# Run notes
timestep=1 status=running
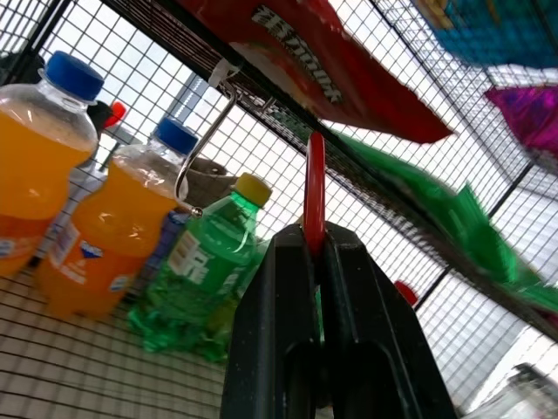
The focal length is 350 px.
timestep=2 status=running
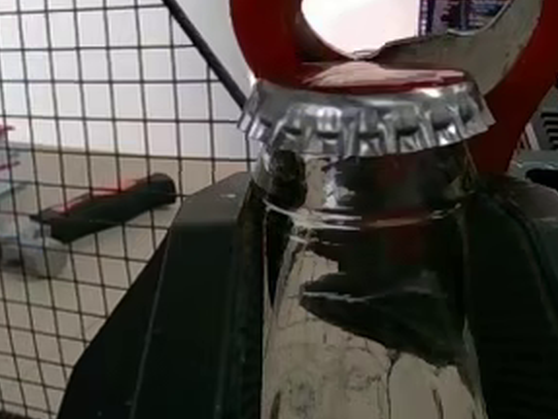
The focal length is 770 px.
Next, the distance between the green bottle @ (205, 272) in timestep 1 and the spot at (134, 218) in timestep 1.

approximately 7.0 centimeters

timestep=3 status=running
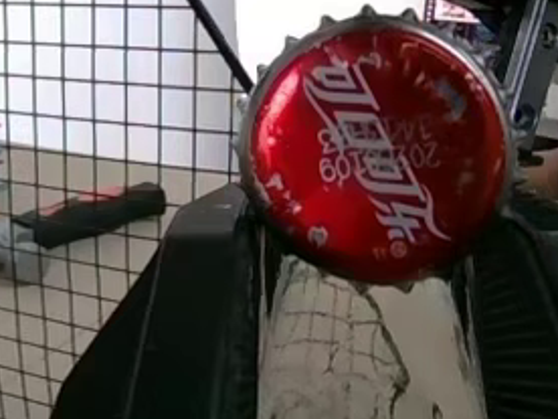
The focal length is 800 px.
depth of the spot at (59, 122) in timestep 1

approximately 21.2 centimeters

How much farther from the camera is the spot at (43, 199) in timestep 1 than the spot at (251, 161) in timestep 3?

14.8 centimeters

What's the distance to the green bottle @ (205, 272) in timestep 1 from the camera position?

approximately 28.3 centimeters

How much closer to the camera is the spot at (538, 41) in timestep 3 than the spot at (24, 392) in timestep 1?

3.9 centimeters

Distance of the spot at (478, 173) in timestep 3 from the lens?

approximately 7.5 centimeters

